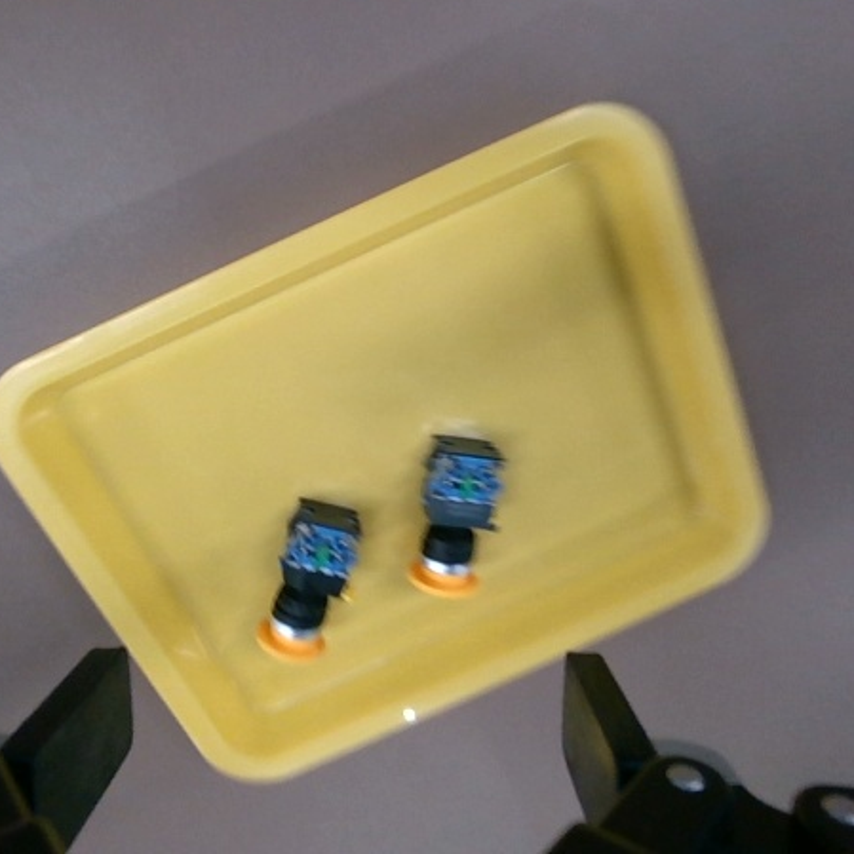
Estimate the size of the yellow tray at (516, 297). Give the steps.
Physical size: about 33.3 cm
Edges: (93, 598), (714, 314)
Size in the image = sqrt((714 - 93)^2 + (598 - 314)^2) = 683 px
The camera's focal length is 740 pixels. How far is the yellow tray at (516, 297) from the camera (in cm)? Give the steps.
Depth = focal length * physical size / size in the image = 740 * 33.3 / 683 = 36.1 cm
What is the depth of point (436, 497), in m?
0.370
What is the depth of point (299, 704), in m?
0.426
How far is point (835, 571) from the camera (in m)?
0.447
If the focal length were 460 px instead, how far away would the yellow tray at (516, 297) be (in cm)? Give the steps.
Depth = focal length * physical size / size in the image = 460 * 33.3 / 683 = 22.4 cm
